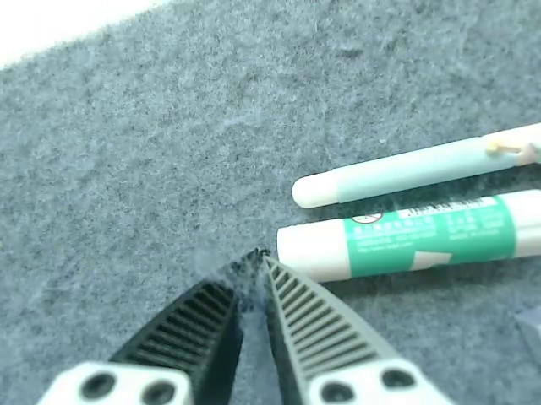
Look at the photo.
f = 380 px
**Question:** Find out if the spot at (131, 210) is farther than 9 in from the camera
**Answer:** No

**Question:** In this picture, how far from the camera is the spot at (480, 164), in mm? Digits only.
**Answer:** 121

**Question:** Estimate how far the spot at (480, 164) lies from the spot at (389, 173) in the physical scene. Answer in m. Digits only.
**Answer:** 0.028

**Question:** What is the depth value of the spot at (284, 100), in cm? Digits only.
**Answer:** 14.4

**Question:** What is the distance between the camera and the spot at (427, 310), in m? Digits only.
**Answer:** 0.126

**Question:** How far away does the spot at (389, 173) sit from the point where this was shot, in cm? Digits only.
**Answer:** 12.6

